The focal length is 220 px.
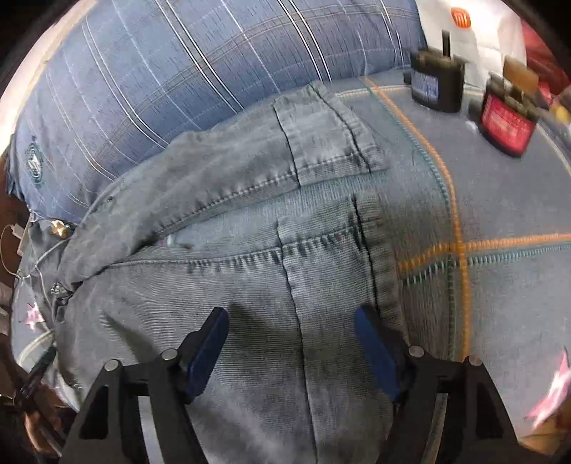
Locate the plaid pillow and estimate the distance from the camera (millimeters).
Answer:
(161, 82), 256 millimeters

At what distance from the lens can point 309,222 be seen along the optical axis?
0.439 ft

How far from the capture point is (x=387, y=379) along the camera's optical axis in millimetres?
65

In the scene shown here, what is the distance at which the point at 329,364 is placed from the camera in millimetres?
104

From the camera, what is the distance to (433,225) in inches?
4.29

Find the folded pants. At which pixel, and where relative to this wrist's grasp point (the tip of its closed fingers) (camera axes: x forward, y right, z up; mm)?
(271, 286), offset (1, -11, 14)

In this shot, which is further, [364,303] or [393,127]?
[393,127]

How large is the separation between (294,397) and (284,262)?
0.080 m

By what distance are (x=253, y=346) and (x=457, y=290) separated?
121 millimetres

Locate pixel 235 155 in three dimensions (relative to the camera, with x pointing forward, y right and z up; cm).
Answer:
(17.1, -4.6, 7.9)

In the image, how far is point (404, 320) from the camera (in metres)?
0.097

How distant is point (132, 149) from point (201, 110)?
188 mm

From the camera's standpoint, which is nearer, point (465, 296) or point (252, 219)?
point (465, 296)

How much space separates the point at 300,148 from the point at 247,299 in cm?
11.7

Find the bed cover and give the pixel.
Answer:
(500, 200)

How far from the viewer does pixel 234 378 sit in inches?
4.47

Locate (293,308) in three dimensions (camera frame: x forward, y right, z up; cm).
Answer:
(12.3, 0.3, -3.4)

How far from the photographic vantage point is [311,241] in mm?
127

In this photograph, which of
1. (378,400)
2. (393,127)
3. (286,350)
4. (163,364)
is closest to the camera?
(163,364)

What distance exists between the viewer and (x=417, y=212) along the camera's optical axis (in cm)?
11.5
